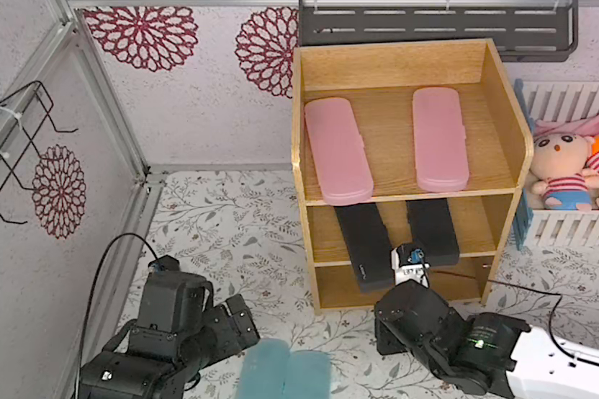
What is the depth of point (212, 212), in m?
1.16
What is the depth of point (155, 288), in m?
0.54
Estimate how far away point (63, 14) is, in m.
0.96
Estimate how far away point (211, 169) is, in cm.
125.2
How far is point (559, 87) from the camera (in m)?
1.11
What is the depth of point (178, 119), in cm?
117.1
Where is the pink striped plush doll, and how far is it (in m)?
(561, 152), 1.051 m
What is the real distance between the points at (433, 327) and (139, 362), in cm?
29.9
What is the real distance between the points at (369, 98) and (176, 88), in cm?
46.8
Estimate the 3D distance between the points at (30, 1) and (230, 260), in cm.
56.2
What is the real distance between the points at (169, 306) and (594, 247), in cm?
86.1
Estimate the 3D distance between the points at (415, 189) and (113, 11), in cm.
67.0
